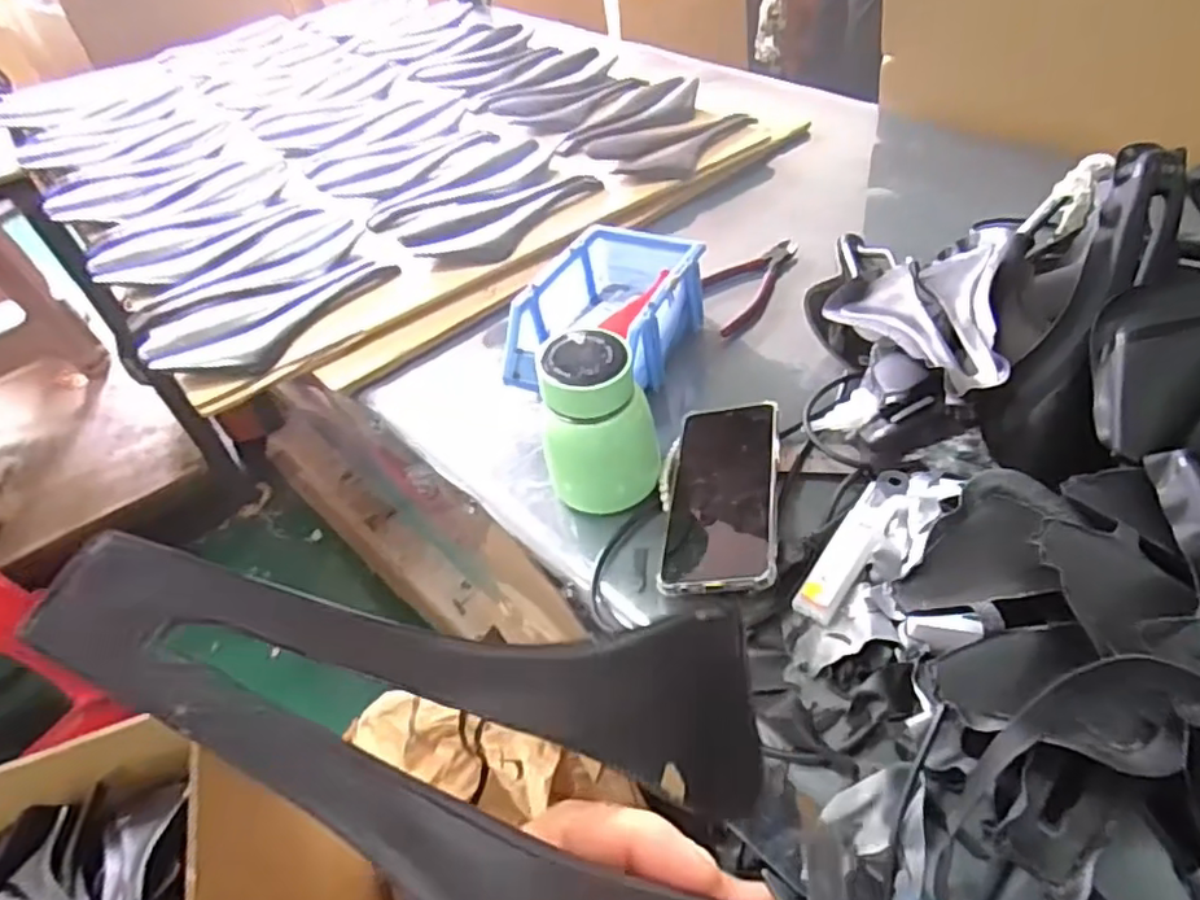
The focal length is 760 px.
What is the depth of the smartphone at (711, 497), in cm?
53.2
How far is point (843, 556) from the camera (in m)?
0.49
